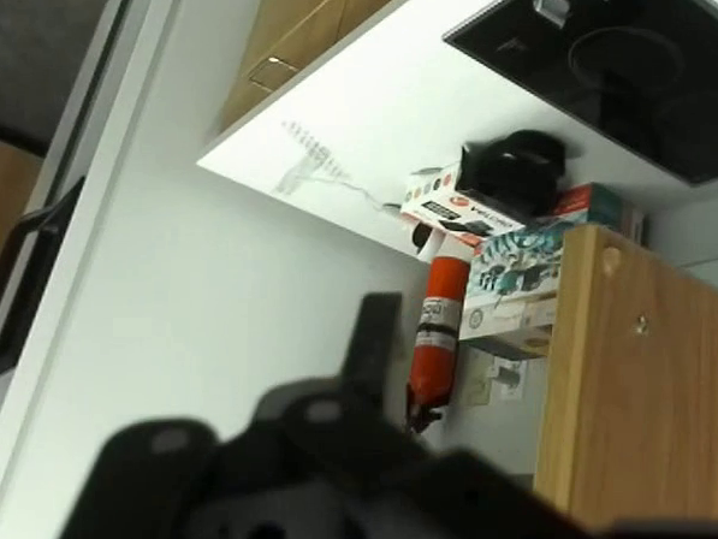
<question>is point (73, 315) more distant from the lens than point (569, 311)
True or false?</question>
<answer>true</answer>
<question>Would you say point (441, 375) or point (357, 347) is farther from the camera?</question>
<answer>point (441, 375)</answer>
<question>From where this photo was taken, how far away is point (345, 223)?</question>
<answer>1.82 m</answer>
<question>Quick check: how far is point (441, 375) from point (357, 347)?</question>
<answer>1.59 m</answer>
